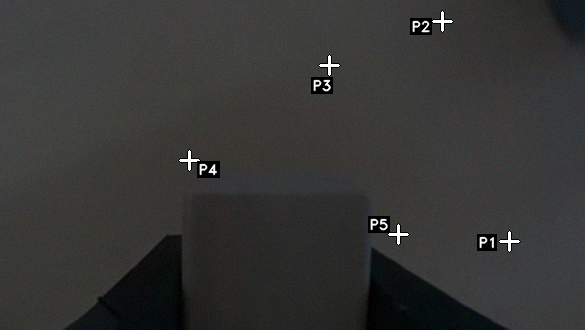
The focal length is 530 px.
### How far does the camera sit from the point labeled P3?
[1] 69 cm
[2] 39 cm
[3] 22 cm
3

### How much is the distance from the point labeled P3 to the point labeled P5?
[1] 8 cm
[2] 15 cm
1

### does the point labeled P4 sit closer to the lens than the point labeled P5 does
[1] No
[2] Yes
2

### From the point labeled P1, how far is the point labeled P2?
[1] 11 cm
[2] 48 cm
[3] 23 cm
1

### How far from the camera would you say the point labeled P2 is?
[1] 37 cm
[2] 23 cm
2

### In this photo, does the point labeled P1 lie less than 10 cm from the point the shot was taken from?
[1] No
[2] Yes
1

